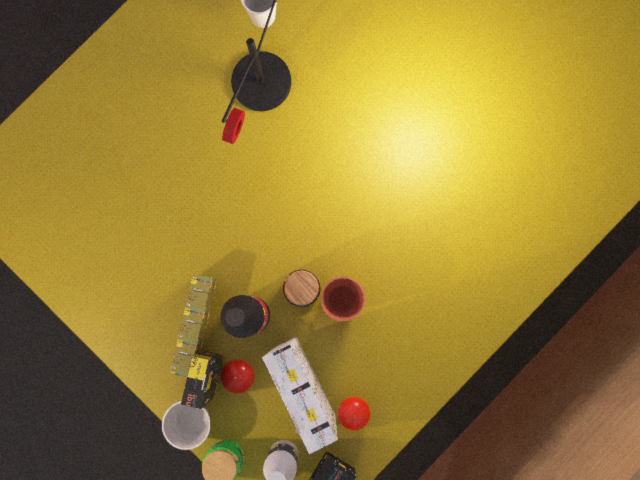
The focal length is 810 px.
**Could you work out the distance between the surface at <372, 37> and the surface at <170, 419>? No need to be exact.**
0.9 m.

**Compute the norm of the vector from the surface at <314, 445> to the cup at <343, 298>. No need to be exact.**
0.4 m.

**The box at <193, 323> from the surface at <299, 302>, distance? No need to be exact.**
0.2 m.

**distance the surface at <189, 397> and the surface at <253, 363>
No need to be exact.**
0.2 m.

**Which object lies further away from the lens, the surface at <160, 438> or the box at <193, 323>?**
The surface at <160, 438>.

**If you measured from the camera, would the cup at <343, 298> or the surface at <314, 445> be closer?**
The surface at <314, 445>.

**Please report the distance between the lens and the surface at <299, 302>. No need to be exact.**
1.5 m.

